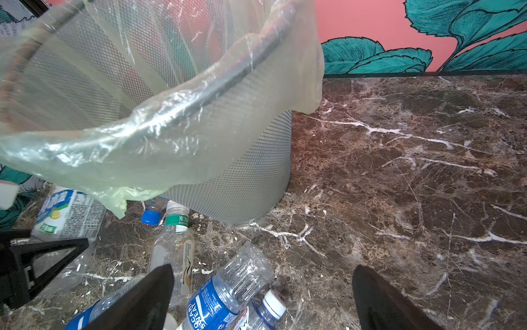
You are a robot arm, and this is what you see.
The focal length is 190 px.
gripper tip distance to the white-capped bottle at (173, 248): 10.2 in.
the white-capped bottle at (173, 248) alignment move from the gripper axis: Left: 5.5 in / down: 6.0 in.
